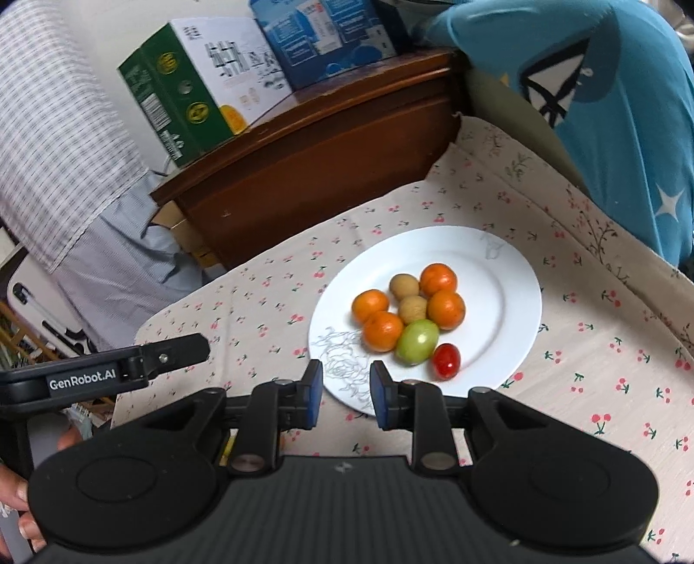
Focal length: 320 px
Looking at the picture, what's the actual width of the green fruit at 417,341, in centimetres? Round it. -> 3 cm
